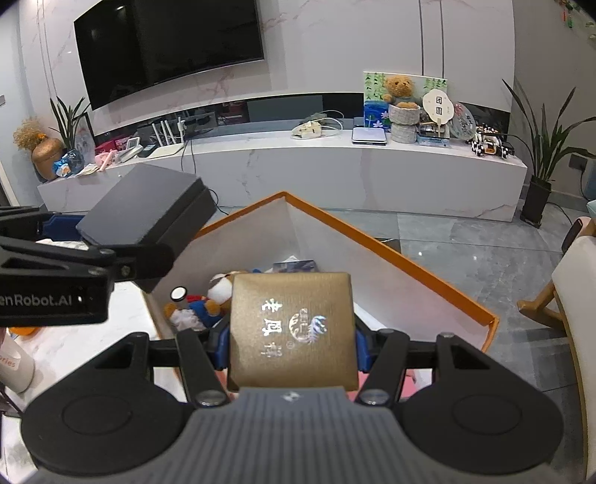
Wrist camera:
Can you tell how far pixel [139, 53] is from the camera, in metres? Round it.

around 1.01 m

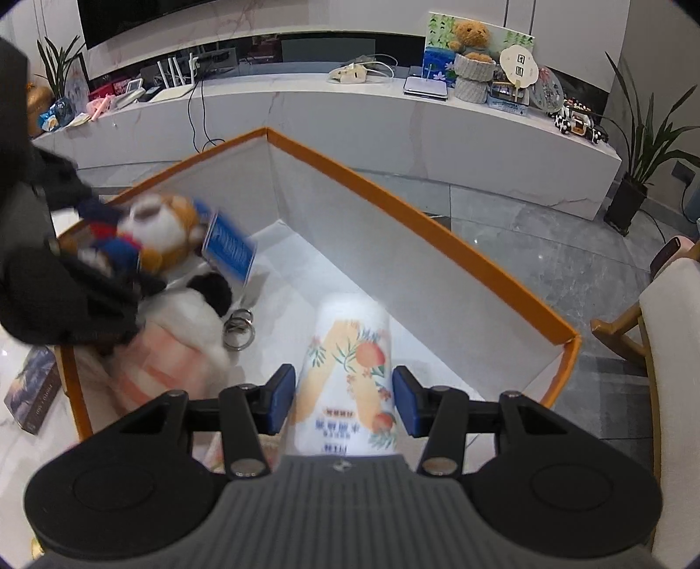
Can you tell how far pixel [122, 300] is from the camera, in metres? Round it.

around 0.14 m

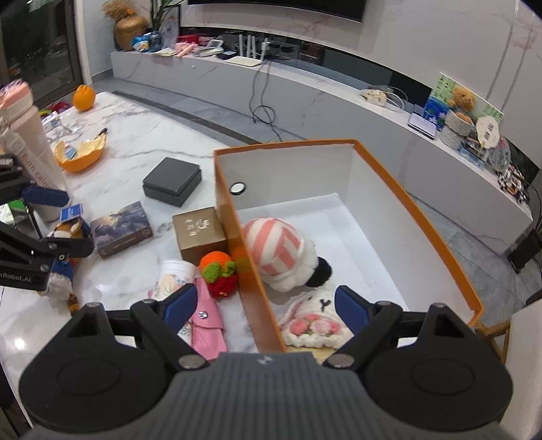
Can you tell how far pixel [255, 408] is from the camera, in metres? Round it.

around 0.04 m

